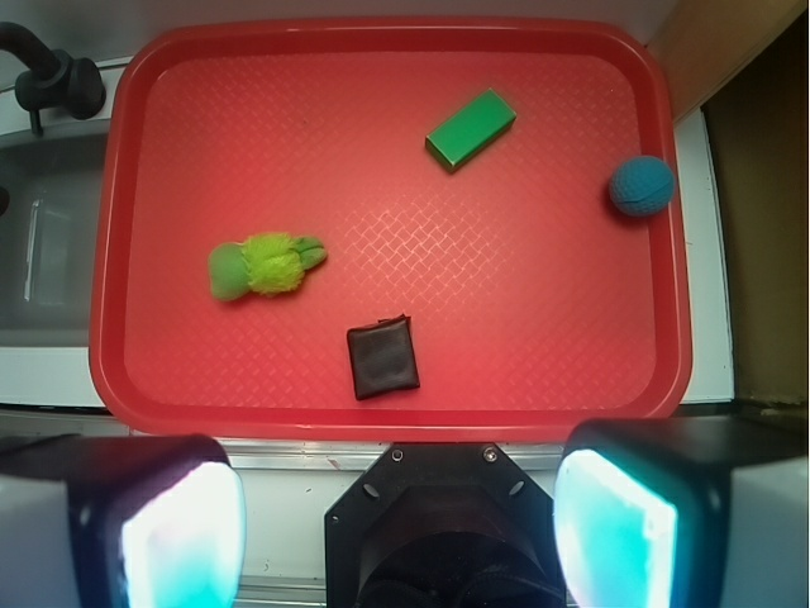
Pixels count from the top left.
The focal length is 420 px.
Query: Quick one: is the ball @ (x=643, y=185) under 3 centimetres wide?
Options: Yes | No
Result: No
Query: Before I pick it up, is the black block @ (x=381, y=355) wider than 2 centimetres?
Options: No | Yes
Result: Yes
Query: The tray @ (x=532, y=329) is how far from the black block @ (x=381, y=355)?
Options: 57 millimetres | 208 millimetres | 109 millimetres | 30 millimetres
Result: 109 millimetres
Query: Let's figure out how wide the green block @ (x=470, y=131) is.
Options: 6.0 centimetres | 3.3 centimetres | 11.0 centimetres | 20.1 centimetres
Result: 3.3 centimetres
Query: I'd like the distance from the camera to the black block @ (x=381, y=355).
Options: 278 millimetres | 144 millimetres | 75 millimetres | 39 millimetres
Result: 278 millimetres
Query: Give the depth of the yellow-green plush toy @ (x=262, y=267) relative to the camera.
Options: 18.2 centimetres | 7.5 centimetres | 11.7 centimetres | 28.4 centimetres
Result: 28.4 centimetres
